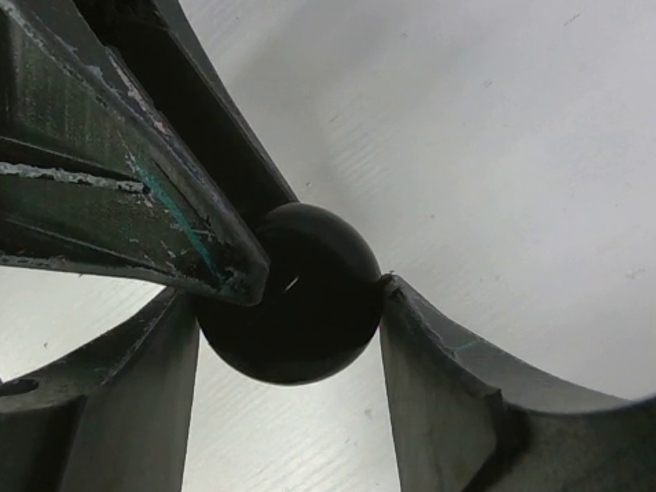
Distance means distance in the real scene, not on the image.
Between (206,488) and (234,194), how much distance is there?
0.565 ft

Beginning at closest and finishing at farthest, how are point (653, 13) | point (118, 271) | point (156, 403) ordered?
point (156, 403)
point (118, 271)
point (653, 13)

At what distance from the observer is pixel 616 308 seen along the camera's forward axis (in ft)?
0.742

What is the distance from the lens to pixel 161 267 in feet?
0.402

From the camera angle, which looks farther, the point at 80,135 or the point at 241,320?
the point at 241,320

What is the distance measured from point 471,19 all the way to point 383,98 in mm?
51

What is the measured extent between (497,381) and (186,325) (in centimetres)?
7.0

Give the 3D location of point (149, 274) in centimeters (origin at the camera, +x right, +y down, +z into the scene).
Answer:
(-4.2, 0.7, 12.4)

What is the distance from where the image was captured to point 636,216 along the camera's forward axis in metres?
0.226

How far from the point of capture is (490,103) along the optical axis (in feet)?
0.773

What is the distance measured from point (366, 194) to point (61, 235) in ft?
0.482

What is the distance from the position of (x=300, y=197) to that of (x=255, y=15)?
0.301ft

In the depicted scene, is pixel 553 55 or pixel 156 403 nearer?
pixel 156 403

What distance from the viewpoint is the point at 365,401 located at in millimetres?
242

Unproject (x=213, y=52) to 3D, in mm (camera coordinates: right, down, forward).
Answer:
(-56, -95, 257)

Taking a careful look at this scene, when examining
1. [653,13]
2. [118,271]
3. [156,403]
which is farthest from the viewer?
[653,13]

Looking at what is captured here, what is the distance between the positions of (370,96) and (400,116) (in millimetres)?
17

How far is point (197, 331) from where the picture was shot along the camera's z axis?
13.5 cm

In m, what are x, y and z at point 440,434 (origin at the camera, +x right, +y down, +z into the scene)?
(0.018, 0.031, 0.090)

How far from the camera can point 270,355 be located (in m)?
0.136

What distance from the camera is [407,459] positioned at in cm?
11.6

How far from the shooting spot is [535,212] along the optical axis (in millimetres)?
232

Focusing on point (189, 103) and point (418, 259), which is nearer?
point (189, 103)
